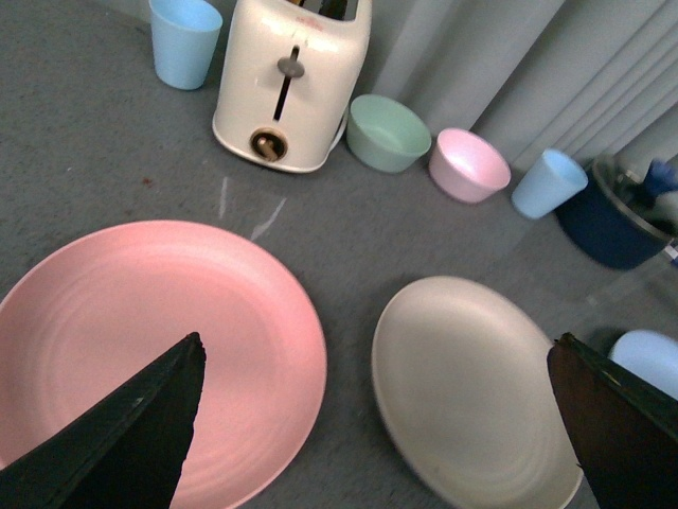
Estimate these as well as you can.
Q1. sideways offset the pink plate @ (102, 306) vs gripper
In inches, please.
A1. 7.5 inches left

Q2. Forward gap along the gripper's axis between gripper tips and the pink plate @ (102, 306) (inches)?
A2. 7.3 inches

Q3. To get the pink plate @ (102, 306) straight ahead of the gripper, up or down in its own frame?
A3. down

